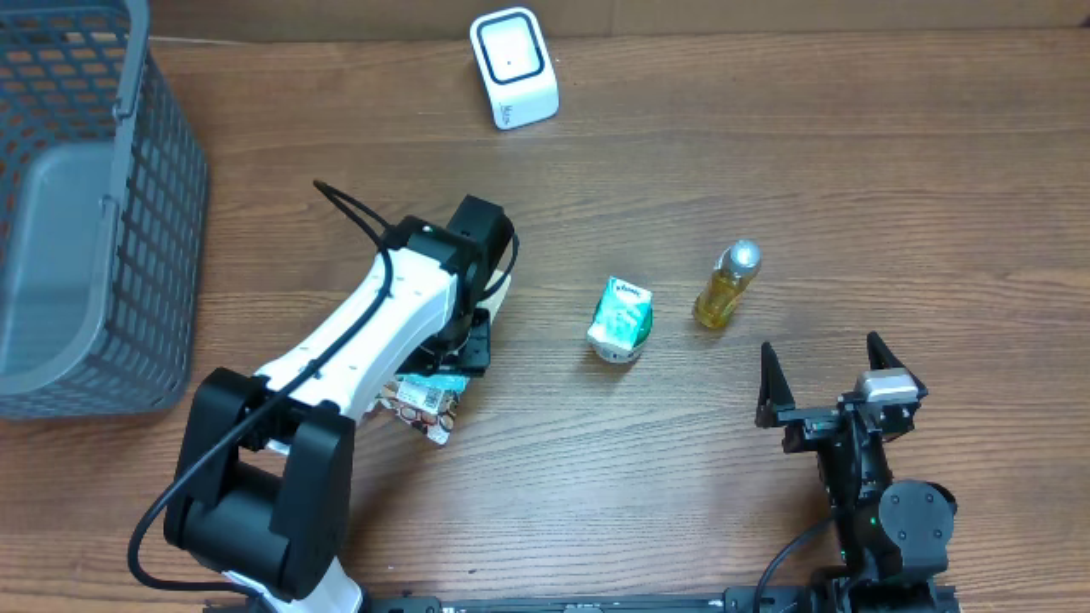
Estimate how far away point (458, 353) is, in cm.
77.1
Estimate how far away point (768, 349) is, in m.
0.741
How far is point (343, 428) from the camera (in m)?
0.444
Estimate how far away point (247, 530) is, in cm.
45.6
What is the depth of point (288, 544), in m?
0.453
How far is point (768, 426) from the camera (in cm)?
71.8
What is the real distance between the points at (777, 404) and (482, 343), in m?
0.290
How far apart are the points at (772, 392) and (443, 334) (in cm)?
30.2
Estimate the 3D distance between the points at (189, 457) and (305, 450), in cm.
7.4
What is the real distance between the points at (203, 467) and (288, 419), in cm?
5.4
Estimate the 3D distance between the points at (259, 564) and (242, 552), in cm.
1.2
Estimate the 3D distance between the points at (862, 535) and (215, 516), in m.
0.486
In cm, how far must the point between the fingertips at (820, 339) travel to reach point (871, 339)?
4.8
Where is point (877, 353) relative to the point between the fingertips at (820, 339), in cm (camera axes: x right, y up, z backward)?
4.9, -1.2, 1.5
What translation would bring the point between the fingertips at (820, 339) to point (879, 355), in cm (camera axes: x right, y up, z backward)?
5.0, -1.4, 1.8
